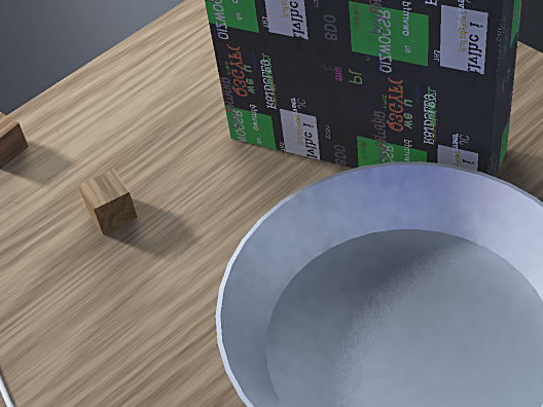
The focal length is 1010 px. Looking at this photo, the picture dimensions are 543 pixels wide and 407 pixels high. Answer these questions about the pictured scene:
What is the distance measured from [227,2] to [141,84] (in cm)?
18.6

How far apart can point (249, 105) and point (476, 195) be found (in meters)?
0.185

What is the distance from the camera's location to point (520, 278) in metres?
0.679

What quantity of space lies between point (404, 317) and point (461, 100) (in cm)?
14.8

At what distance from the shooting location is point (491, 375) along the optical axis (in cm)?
63.2

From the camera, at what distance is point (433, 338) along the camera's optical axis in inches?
25.78

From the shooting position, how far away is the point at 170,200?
76.5 centimetres

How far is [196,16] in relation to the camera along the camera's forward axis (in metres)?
0.910

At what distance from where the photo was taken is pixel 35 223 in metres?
0.764

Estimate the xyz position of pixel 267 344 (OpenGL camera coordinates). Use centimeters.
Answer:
(-0.2, -9.3, -66.5)

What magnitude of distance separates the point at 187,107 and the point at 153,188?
0.298 feet

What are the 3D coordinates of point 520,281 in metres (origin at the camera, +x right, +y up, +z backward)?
(0.167, -0.052, -0.677)

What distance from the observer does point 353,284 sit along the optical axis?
2.265 feet

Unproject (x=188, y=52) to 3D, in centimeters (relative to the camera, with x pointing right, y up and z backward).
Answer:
(-7.2, 13.0, -87.8)

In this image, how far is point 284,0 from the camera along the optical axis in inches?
26.39

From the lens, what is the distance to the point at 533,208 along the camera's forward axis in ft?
2.198
